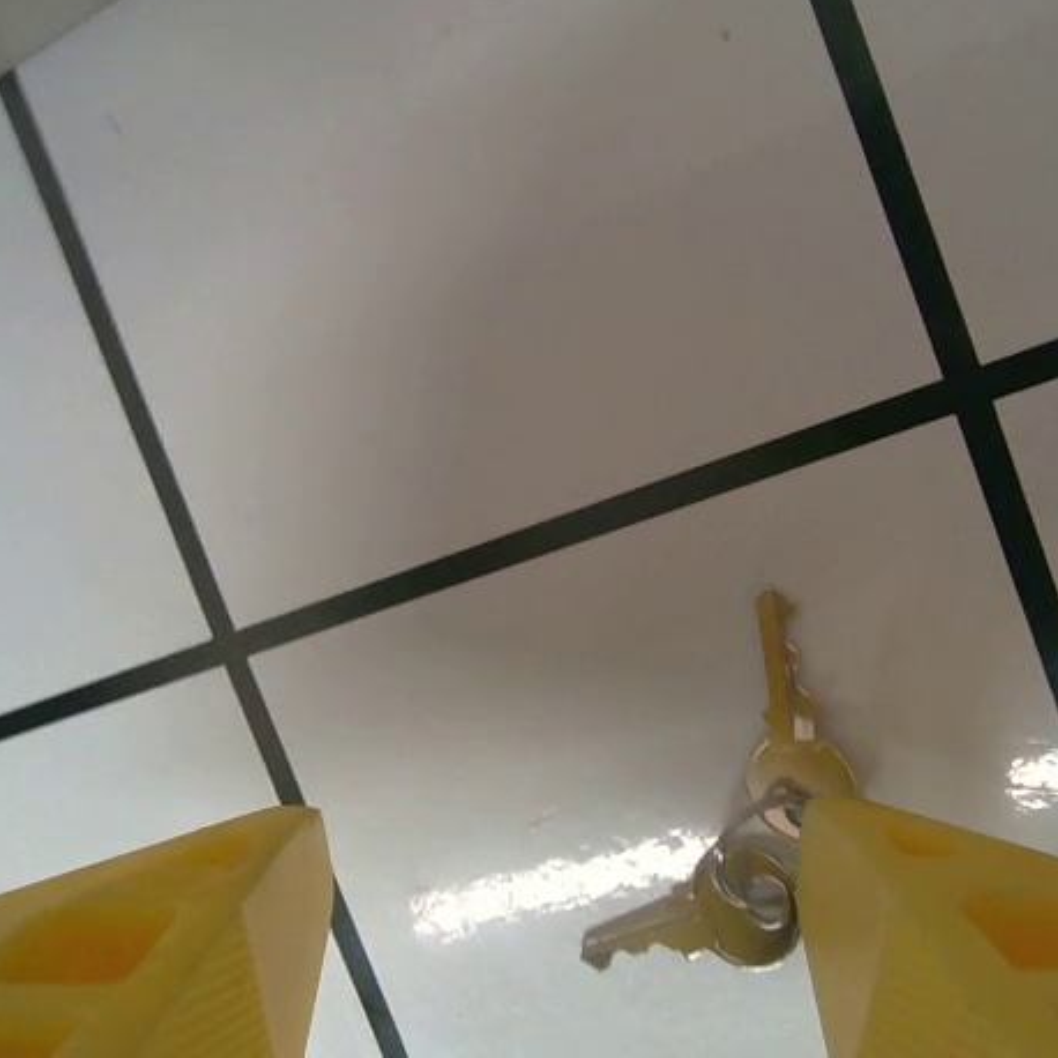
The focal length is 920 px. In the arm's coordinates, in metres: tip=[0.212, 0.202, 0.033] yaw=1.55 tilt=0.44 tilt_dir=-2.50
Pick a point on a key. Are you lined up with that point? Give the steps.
Key: pixel (791, 756)
Spot straight below the gripper: (611, 762)
Offset right in the image: about 0.022 m
Offset up in the image: about 0.002 m
Image right, in the arm's axes = (cos(yaw), sin(yaw)) = (cos(1.55), sin(1.55)) = (0.021, 1.000)
Image up, in the arm's axes = (-sin(yaw), cos(yaw)) = (-1.000, 0.021)
Move = offset right * image right + offset up * image up = 0.022 * (0.021, 1.000) + 0.002 * (-1.000, 0.021) = (-0.002, 0.022) m
Goal = tip + move = (0.212, 0.202) + (-0.002, 0.022) = (0.210, 0.224) m
Distance to move = sqrt((-0.002)^2 + 0.022^2) = 0.022 m
Lined up (within 0.02 m)? 0.022 >= 0.02, so no
